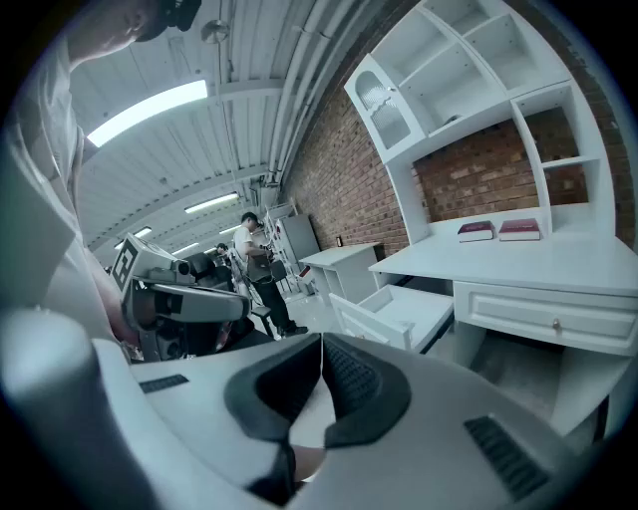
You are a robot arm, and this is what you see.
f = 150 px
> Is it the case that pixel (256,148) is closer to the camera than pixel (278,177)? Return a boolean.
true
> Is it the case that pixel (434,320) is closer to the camera than pixel (253,340)? Return a boolean.
true
> Is it the case that pixel (360,208) is closer to the camera than pixel (199,177)? Return a boolean.
true
> I need to know if pixel (373,260) is closer than 10 ft to the camera. Return a boolean.
true
> So how far is pixel (256,148) from pixel (360,208), in feet?
7.5 ft
> What's the straight distance from pixel (373,260) over to pixel (434,320), in feet?
3.2 ft
> Calculate the distance from pixel (278,177) to pixel (199,177). I need it in feet.
5.3 ft
